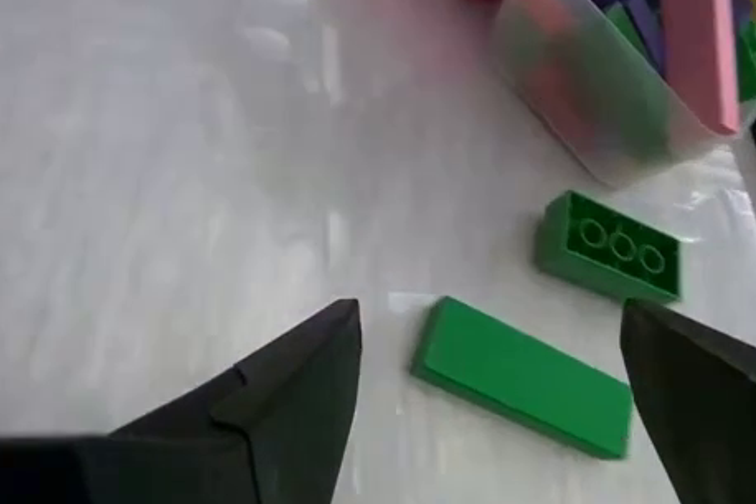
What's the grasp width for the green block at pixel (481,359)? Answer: 3.3 cm
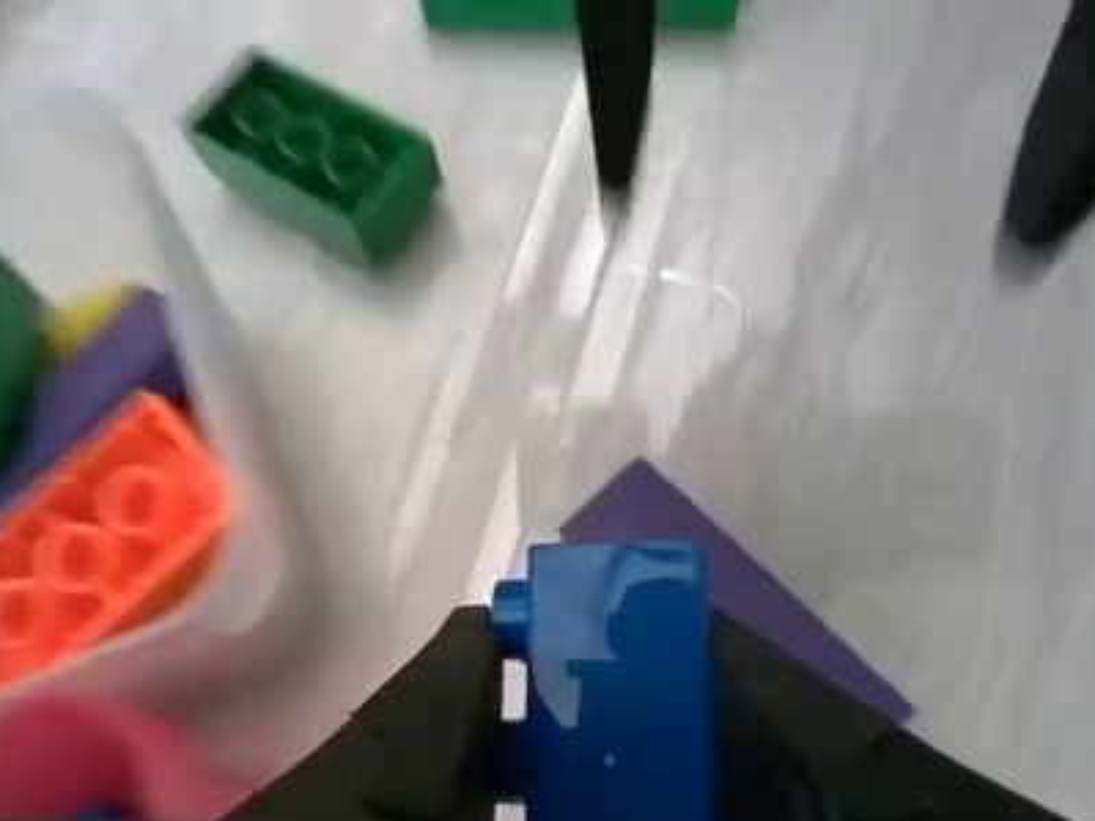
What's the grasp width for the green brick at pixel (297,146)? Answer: 3.7 cm
